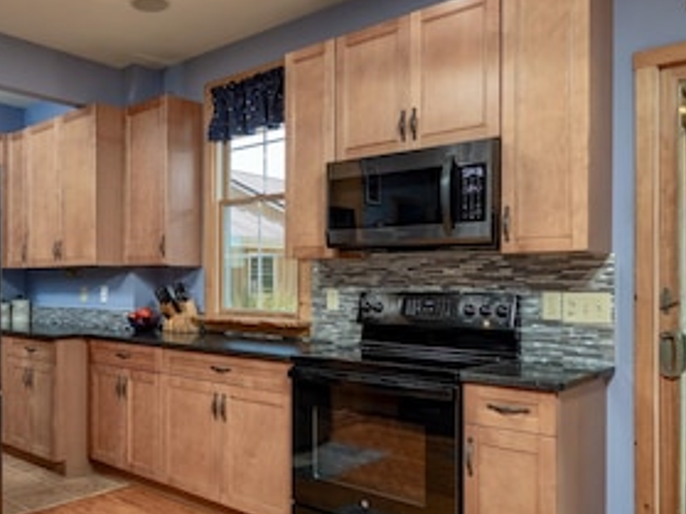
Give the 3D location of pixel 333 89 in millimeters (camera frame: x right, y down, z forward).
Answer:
(-86, -808, 3265)

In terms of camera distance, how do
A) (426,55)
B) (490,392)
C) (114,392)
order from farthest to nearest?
(114,392)
(426,55)
(490,392)

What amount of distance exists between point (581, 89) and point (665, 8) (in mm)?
510

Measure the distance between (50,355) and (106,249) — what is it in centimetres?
81

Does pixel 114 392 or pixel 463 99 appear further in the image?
pixel 114 392

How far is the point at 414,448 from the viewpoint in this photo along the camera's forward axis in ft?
8.58

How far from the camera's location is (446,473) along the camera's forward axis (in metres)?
2.54

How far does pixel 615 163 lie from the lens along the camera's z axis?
9.66ft

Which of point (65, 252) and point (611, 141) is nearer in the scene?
point (611, 141)

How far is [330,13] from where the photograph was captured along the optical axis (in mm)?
3762

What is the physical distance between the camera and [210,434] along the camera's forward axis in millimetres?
3262

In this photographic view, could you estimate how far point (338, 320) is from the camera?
3.62 meters

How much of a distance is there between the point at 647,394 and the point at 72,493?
2891 millimetres

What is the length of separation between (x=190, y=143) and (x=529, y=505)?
2936 millimetres

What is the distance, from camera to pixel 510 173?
2.84m

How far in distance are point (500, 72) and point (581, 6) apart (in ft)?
1.10

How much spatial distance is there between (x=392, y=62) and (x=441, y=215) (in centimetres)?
75

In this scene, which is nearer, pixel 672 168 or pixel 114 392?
pixel 672 168

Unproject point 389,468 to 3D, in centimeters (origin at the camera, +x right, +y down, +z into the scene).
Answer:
(16, 85, 268)

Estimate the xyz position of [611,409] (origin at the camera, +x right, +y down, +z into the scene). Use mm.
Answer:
(1010, 618, 2905)

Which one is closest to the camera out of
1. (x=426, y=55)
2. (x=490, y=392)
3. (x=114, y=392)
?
(x=490, y=392)

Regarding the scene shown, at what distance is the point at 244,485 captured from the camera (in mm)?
3136

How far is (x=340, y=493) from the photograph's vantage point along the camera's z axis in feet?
9.12
